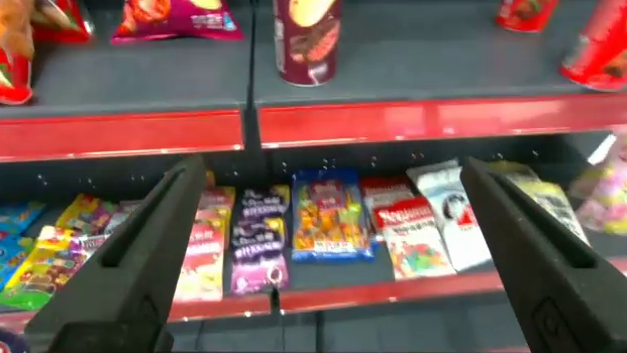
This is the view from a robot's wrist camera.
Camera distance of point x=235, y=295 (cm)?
60.5

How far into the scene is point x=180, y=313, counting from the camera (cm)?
60.8

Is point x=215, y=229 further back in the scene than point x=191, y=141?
yep

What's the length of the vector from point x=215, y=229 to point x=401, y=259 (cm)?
38.2

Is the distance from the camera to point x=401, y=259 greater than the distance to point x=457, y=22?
yep

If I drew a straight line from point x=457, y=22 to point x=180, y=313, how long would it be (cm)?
68.5

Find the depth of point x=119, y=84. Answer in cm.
34.8

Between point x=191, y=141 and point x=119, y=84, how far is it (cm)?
11.3

